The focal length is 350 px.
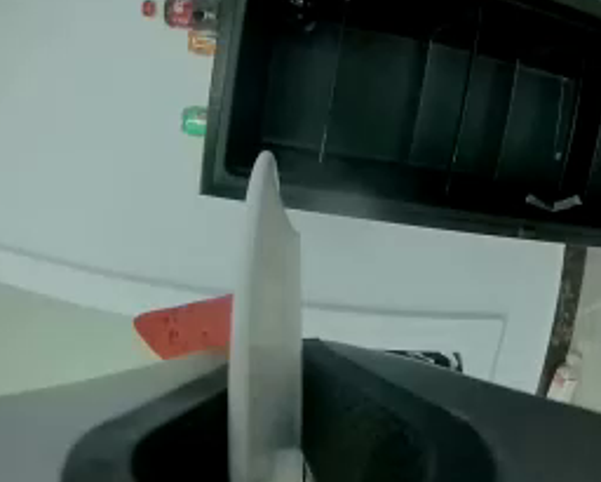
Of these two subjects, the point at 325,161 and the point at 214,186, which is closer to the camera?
the point at 214,186

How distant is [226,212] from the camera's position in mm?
849

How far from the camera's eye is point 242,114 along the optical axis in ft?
1.785

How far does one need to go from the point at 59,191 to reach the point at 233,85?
660 mm

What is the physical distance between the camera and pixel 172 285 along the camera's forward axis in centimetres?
90.6

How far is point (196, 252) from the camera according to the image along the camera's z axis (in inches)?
34.63

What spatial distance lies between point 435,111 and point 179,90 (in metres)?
0.600

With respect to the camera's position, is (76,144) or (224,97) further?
(76,144)

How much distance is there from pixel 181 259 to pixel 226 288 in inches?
5.26

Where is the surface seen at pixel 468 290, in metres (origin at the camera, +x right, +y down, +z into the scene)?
(0.454, 0.145, 0.930)

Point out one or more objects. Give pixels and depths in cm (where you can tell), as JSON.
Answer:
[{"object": "black fridge", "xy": [468, 123], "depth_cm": 74.6}, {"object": "white plate", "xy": [268, 344]}]

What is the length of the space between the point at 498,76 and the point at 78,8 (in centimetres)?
104.8

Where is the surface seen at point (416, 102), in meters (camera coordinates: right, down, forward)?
(0.269, -0.310, 0.746)

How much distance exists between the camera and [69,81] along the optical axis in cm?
73.5

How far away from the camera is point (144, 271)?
2.936 ft

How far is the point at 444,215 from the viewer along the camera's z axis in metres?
0.529

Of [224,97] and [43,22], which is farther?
[43,22]

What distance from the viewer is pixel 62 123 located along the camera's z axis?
0.771 m
